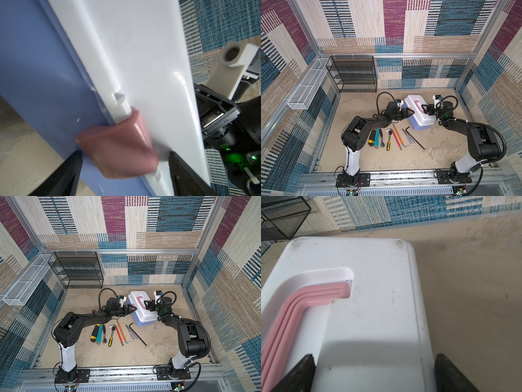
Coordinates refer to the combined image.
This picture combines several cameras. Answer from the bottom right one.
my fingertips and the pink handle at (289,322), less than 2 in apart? No
